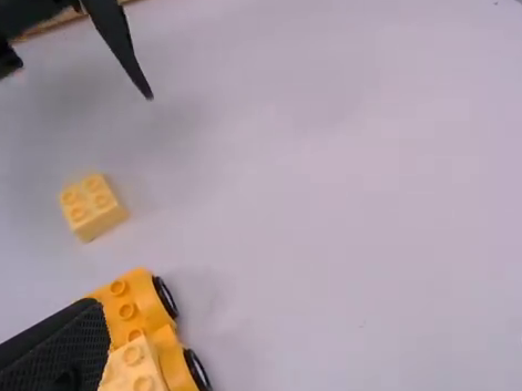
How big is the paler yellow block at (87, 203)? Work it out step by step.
True size ≈ 4.0 cm
Endpoints: (76, 184), (106, 232)
Size in pixels = √((106 - 76)² + (232 - 184)²) = 57 px
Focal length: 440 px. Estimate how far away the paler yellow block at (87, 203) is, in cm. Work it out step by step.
Depth = focal length × true size / size in pixels = 440 × 4.0 / 57 = 30.9 cm
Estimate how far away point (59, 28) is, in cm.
43.4
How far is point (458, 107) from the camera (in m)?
0.347
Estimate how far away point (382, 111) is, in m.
0.348
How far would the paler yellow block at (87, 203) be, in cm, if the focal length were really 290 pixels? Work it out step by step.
Depth = focal length × true size / size in pixels = 290 × 4.0 / 57 = 20.4 cm
